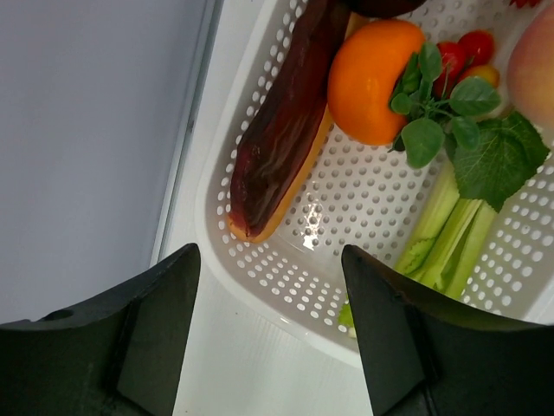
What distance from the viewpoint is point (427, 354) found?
7.1 cm

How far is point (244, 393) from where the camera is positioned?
35.7 centimetres

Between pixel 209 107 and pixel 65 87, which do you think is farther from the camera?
pixel 209 107

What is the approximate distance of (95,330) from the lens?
0.208 feet

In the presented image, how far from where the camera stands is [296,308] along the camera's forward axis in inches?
10.09

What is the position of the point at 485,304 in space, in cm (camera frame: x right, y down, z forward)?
(14.6, 6.6, 23.5)

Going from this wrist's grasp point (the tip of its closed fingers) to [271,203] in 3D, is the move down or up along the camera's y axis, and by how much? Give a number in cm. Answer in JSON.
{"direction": "up", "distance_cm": 2.5}

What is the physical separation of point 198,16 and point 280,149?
0.634 ft

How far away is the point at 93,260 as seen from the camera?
32.6 cm

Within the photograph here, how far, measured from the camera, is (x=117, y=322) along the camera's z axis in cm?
7.2

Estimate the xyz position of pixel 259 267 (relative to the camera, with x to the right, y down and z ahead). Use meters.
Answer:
(-0.016, 0.047, 0.283)

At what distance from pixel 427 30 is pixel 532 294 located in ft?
0.641

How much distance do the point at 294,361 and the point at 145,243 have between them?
20.7cm

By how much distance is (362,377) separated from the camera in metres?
0.320

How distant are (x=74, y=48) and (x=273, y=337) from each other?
0.985ft

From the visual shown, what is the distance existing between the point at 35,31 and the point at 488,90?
0.292 m

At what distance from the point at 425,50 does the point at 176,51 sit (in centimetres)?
23.5

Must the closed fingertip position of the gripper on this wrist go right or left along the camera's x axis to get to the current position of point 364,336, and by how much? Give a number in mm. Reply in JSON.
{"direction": "right", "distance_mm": 32}

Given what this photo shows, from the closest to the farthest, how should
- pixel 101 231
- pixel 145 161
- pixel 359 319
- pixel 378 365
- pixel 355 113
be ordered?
pixel 378 365, pixel 359 319, pixel 355 113, pixel 101 231, pixel 145 161

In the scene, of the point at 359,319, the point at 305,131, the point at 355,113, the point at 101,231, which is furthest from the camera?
the point at 101,231

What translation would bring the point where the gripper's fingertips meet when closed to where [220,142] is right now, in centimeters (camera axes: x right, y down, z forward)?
(-4.0, -6.9, 9.4)

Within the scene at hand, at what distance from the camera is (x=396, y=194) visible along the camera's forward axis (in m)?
0.292

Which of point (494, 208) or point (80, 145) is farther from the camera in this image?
point (80, 145)

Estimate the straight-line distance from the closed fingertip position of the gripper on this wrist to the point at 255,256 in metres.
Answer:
0.146

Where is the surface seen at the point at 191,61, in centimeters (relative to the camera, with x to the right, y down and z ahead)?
(-8.9, -15.3, 34.5)

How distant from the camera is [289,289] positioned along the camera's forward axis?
27.5cm

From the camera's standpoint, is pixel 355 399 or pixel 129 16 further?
pixel 355 399
